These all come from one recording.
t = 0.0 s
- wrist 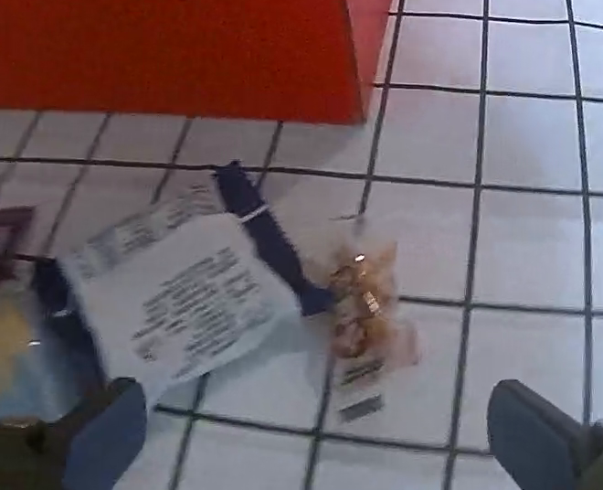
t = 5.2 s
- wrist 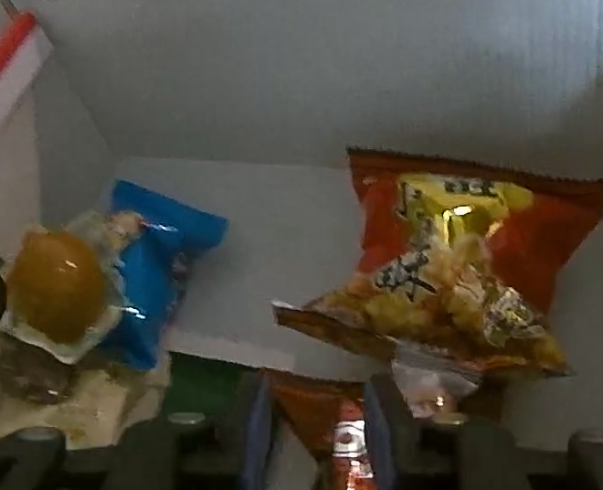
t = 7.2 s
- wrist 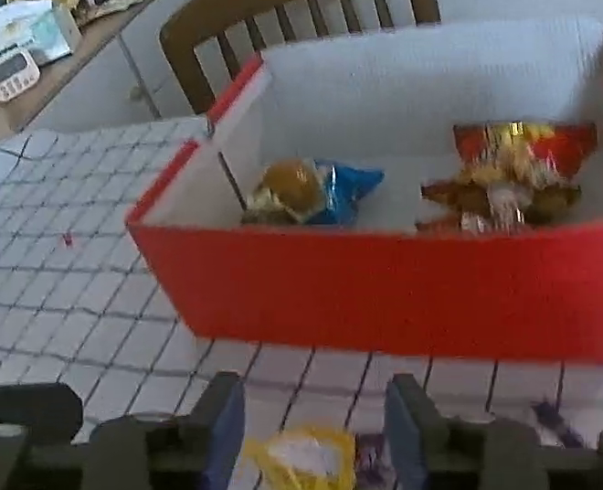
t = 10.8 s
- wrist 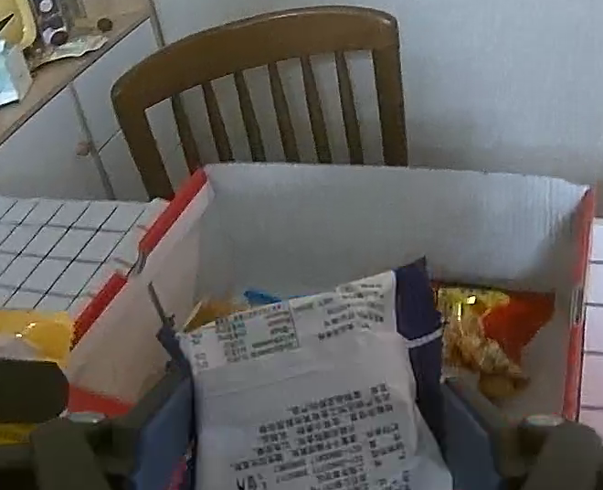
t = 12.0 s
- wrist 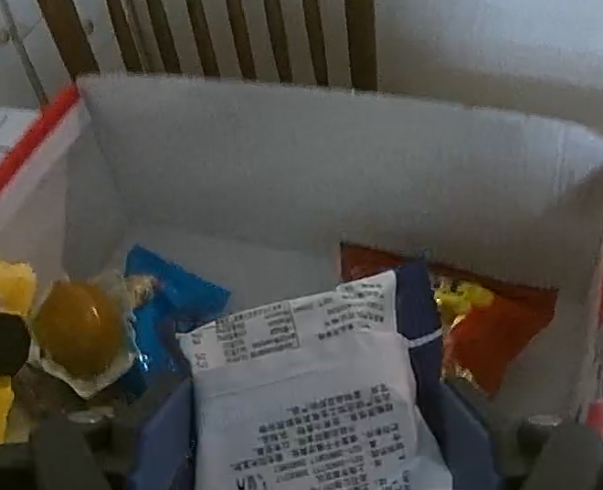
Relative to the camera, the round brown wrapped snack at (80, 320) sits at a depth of 28.9 centimeters.
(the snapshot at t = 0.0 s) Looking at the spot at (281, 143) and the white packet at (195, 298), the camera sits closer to the white packet at (195, 298).
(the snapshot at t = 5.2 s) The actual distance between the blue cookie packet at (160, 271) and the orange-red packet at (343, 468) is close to 12.9 centimeters.
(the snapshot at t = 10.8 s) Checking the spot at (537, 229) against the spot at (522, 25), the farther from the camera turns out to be the spot at (522, 25).
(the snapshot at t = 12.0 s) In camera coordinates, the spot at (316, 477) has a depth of 13.5 centimeters.
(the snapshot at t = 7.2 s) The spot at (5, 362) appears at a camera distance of 51.4 centimeters.
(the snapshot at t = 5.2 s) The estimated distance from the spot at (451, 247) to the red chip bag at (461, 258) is 0.5 centimeters.
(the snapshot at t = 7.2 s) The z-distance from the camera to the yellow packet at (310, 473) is 31.5 centimeters.
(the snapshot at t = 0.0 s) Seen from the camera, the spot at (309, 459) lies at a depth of 18.8 centimeters.
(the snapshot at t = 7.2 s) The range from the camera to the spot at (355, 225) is 49.7 centimeters.
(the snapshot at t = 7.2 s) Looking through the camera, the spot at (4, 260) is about 63.7 centimeters away.
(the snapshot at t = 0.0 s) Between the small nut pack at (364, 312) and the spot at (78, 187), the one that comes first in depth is the small nut pack at (364, 312).
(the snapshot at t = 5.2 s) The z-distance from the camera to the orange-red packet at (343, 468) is 19.5 centimeters.
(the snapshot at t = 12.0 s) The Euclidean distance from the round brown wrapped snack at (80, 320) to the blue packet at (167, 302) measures 5.2 centimeters.
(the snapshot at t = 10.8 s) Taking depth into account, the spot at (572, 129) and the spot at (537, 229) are 84.4 centimeters apart.
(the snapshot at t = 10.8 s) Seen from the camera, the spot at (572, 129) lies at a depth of 117.0 centimeters.
